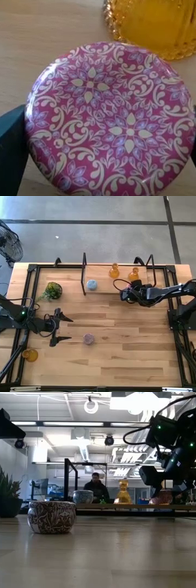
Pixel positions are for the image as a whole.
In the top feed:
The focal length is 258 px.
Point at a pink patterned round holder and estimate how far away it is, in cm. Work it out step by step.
Position in the image: (111, 117)
Opposite edges: (50, 64), (169, 183)
Size in pixels = sqrt((169 - 50)^2 + (183 - 64)^2) = 168 px
True size ≈ 5.7 cm
Depth = focal length * true size / size in pixels = 258 * 5.7 / 168 = 8.8 cm
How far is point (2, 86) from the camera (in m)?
0.141
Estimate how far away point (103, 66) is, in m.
0.094
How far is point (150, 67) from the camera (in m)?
0.094
